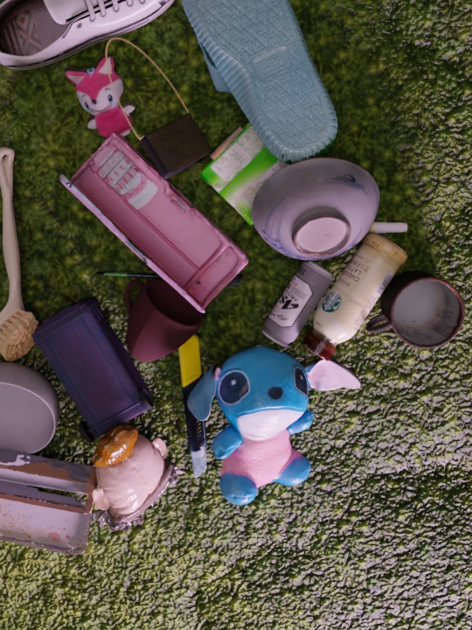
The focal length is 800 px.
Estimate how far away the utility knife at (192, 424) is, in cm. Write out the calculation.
Edges: (188, 340), (201, 474)
Actual span parallel to the image plane ≈ 17.7 cm
Apparent span = √((201 − 188)² + (474 − 340)²) = 135 px
Distance = focal length × actual span ÷ apparent span = 800 × 17.7 ÷ 135 = 104.9 cm
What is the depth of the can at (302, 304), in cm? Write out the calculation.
Edges: (321, 266), (272, 342)
Actual span parallel to the image plane ≈ 11.2 cm
Apparent span = √((321 − 272)² + (342 − 266)²) = 90 px
Distance = focal length × actual span ÷ apparent span = 800 × 11.2 ÷ 90 = 99.6 cm
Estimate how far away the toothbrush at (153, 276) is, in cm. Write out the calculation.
Edges: (96, 275), (242, 278)
Actual span parallel to the image plane ≈ 18.7 cm
Apparent span = √((242 − 96)² + (278 − 275)²) = 146 px
Distance = focal length × actual span ÷ apparent span = 800 × 18.7 ÷ 146 = 102.5 cm
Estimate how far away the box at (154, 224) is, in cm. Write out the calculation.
Edges: (88, 158), (226, 286)
Actual span parallel to the image plane ≈ 22.3 cm
Apparent span = √((226 − 88)² + (286 − 158)²) = 188 px
Distance = focal length × actual span ÷ apparent span = 800 × 22.3 ÷ 188 = 94.9 cm
